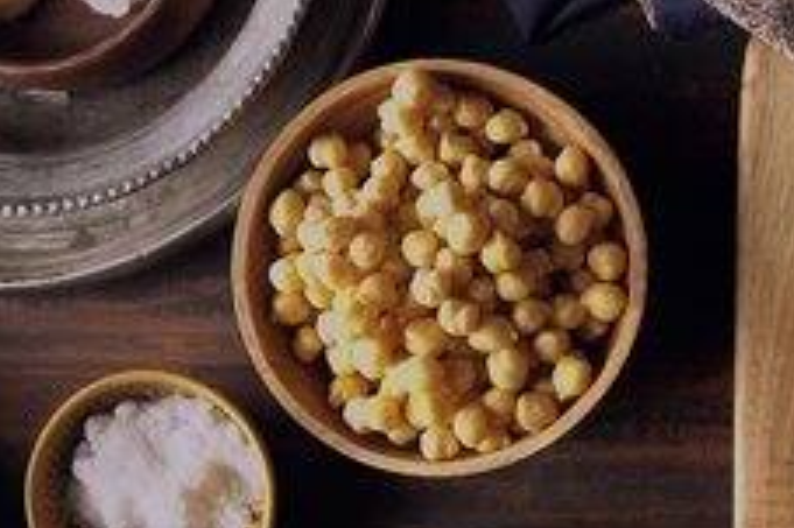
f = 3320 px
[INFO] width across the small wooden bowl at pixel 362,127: 12.4 centimeters
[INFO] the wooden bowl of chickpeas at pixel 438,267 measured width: 12.5 centimeters
